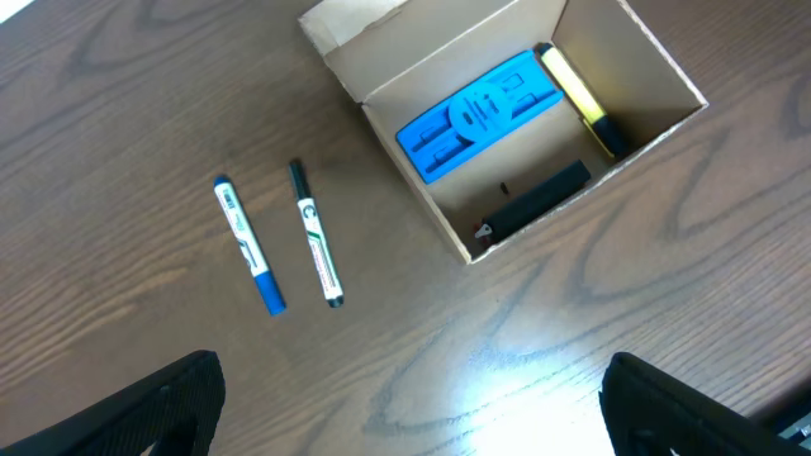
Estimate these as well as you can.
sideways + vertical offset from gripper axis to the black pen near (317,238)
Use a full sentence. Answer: The in-plane displacement from the gripper axis to the black pen near (317,238) amounts to 8.1 cm left and 9.7 cm down.
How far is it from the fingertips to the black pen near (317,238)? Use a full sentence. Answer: Right now, the black pen near (317,238) is 28.4 cm from the gripper tips.
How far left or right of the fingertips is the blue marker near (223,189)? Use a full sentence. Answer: The lateral move that lines the hand up with the blue marker near (223,189) is 17.2 cm left.
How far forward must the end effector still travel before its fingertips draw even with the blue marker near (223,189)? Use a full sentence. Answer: The approach-axis offset between the TCP and the blue marker near (223,189) is 28.6 cm.
